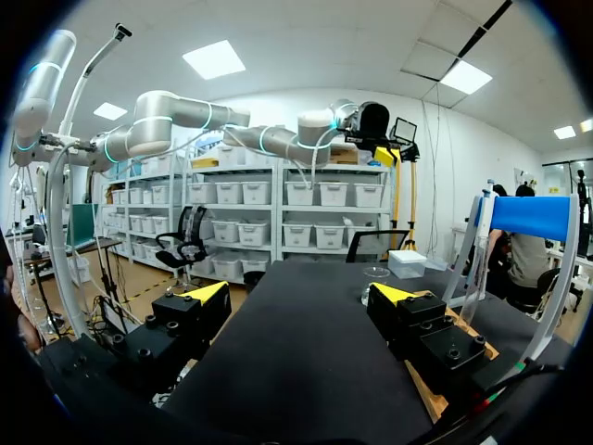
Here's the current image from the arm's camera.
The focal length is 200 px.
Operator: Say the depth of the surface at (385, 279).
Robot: 0.392 metres
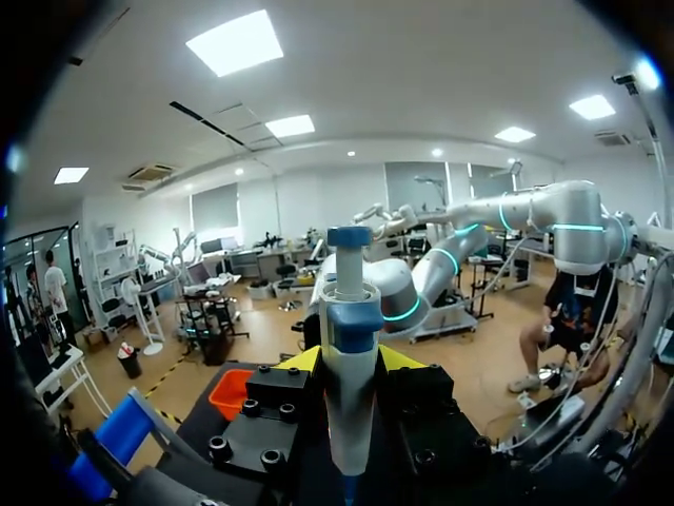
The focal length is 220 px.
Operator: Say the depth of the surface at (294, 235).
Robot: 5.273 metres
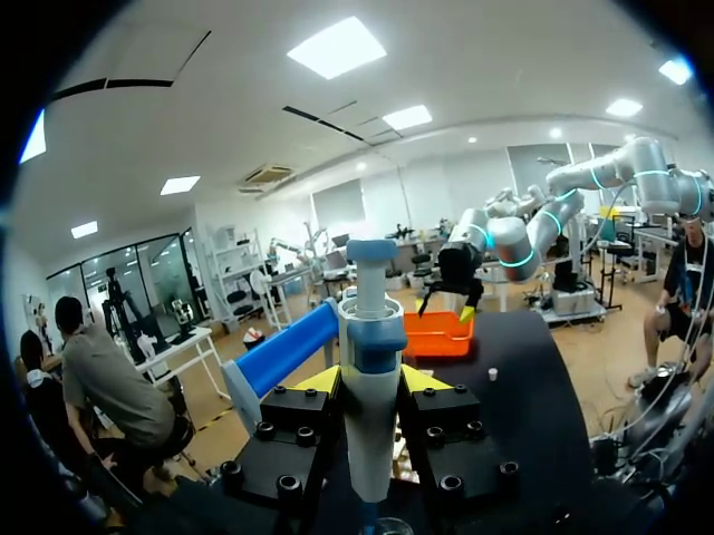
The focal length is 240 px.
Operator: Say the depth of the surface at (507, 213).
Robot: 1.577 metres
